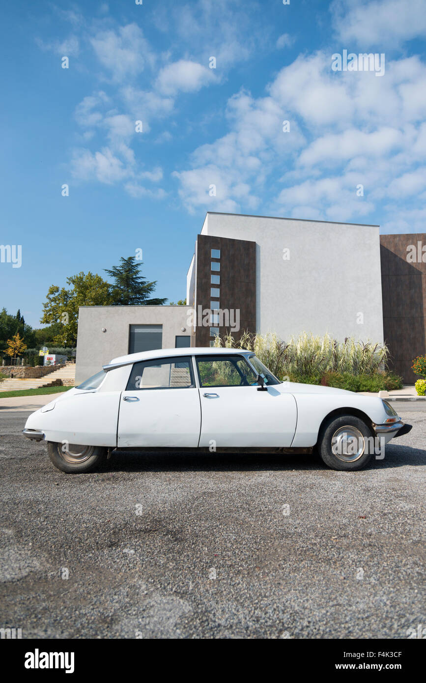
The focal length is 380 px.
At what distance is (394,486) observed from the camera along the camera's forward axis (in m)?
3.73

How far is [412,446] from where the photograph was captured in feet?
18.7

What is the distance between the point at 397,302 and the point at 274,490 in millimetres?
22077

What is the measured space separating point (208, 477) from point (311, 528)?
61.3 inches

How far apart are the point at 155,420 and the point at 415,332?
2231cm

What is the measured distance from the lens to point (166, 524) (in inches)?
113

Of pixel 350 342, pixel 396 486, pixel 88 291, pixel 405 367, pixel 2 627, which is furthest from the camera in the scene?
pixel 88 291

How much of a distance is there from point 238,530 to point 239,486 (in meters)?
1.06

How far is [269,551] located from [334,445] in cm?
210

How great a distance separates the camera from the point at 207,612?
1833 mm

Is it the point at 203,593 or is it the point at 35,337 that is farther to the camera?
the point at 35,337

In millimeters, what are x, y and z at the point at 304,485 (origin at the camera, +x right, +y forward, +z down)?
(921, 3809, 1441)

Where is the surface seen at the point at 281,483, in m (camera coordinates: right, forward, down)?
(0.69, 3.86, 1.44)

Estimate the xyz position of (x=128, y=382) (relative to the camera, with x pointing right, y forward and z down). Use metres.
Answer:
(-0.96, 4.33, 0.47)

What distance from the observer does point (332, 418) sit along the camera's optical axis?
432cm

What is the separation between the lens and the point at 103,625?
1735 millimetres

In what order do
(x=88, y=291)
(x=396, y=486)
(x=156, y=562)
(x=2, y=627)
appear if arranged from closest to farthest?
1. (x=2, y=627)
2. (x=156, y=562)
3. (x=396, y=486)
4. (x=88, y=291)

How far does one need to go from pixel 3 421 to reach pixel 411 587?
933 cm

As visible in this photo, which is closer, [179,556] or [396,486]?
[179,556]

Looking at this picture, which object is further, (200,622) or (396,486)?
(396,486)

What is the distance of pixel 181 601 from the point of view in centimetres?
193

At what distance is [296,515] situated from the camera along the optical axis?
9.91ft

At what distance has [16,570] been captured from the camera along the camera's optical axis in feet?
7.35
